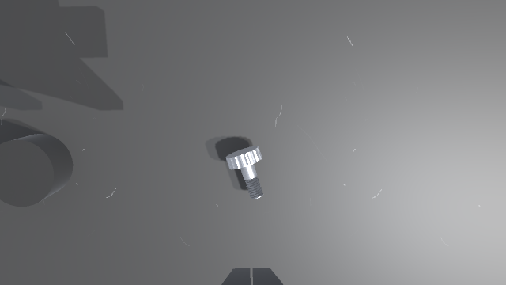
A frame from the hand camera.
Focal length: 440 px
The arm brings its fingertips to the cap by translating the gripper 11.1 cm to the left, 1.2 cm up and 9.7 cm forward.
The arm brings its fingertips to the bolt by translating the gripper 0.1 cm to the left, 1.2 cm up and 10.5 cm forward.
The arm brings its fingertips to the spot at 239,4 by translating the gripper 0.5 cm to the left, 9.9 cm up and 12.4 cm forward.
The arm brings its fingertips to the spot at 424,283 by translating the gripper 10.7 cm to the right, 6.5 cm down and 12.3 cm forward.
